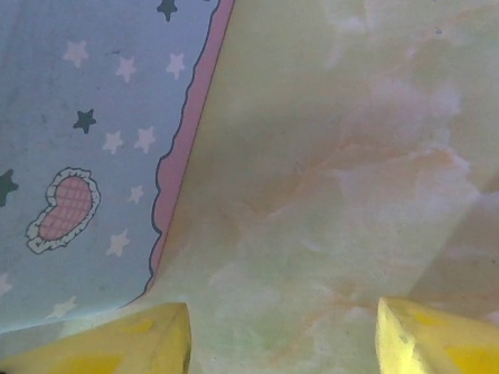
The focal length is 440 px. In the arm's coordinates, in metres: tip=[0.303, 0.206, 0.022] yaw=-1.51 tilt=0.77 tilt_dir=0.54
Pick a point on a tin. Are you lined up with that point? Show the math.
Tin: at (59, 83)
Spot straight below the gripper: (303, 314)
Offset right in the picture ≈ -0.028 m
Offset up in the picture ≈ 0.047 m
Picture right, in the arm's axes = (cos(yaw), sin(yaw)) = (cos(-1.51), sin(-1.51)) = (0.061, -0.998)
Picture up, in the arm's axes = (-sin(yaw), cos(yaw)) = (0.998, 0.061)
Move = offset right × picture right + offset up × picture up = -0.028 × (0.061, -0.998) + 0.047 × (0.998, 0.061) = (0.045, 0.031) m
New position = tip + move = (0.303, 0.206) + (0.045, 0.031) = (0.348, 0.237) m
Length of the move = √(0.045² + 0.031²) = 0.055 m
Lined up (within 0.02 m)? 0.055 ≥ 0.02, so no
